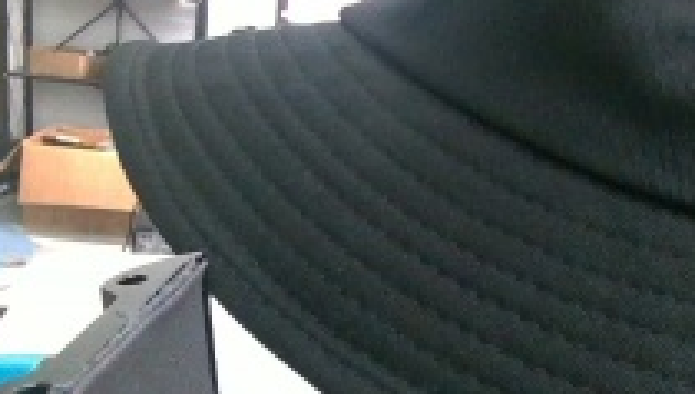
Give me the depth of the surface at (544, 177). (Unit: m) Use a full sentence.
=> From the lens, the surface at (544, 177) is about 0.155 meters away.
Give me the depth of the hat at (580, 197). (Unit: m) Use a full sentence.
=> From the lens, the hat at (580, 197) is about 0.151 meters away.
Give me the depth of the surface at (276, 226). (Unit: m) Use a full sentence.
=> From the lens, the surface at (276, 226) is about 0.157 meters away.
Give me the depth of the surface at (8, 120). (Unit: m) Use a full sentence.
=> From the lens, the surface at (8, 120) is about 3.135 meters away.
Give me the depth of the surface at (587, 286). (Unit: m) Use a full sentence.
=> From the lens, the surface at (587, 286) is about 0.140 meters away.
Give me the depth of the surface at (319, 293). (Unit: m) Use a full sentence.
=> From the lens, the surface at (319, 293) is about 0.147 meters away.
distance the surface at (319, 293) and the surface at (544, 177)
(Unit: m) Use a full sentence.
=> Between the surface at (319, 293) and the surface at (544, 177), the distance is 0.055 meters.
